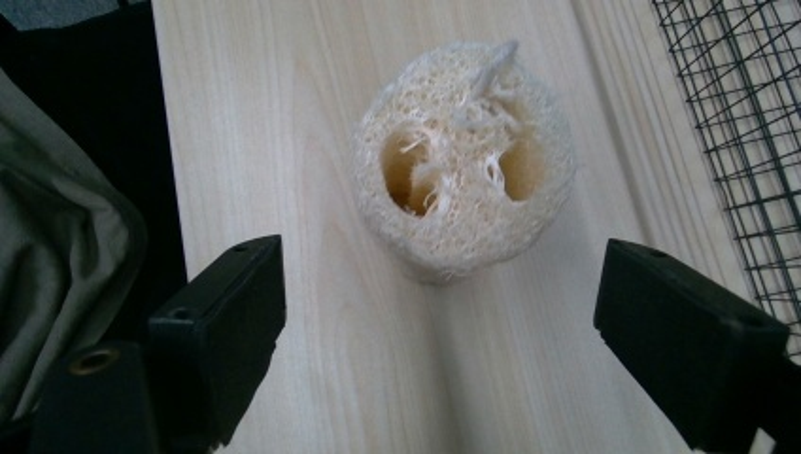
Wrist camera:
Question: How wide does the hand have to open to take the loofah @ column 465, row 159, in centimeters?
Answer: Just about 5.7 centimeters.

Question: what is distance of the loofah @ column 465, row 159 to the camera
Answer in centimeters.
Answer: The loofah @ column 465, row 159 sits about 10.6 centimeters away.

